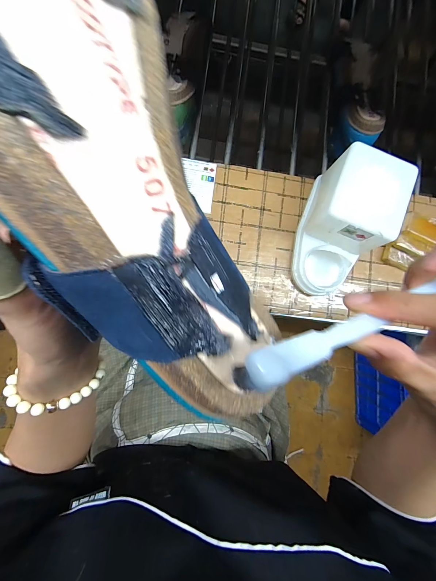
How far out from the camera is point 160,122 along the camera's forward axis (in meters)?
0.086

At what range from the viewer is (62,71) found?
65 millimetres

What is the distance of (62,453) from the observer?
0.758 feet

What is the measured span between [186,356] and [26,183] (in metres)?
0.072

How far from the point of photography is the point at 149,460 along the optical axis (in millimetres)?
239

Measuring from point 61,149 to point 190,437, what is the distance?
360mm

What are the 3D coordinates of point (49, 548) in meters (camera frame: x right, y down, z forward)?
(-0.109, 0.166, 0.159)

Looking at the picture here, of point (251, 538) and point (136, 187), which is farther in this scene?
point (251, 538)

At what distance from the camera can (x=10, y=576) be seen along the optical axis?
14.4 cm

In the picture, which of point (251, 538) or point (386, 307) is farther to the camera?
point (251, 538)

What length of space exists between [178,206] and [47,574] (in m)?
0.222

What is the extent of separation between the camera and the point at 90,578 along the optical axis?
14.1 cm

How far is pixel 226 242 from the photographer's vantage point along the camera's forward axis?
39.7cm

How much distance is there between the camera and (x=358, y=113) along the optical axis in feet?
1.345

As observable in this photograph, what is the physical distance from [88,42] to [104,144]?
27 millimetres

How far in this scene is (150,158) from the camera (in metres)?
0.084

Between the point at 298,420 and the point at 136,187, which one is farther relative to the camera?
the point at 298,420

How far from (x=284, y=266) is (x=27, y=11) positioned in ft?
1.235

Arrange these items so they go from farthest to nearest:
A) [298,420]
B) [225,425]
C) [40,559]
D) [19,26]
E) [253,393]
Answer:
[298,420], [225,425], [40,559], [253,393], [19,26]

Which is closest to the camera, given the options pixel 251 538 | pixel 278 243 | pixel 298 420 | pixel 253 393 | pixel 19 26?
pixel 19 26

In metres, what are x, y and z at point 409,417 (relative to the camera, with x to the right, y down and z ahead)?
(0.152, 0.101, 0.196)

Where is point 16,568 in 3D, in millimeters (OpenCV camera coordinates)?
(-120, 166, 148)
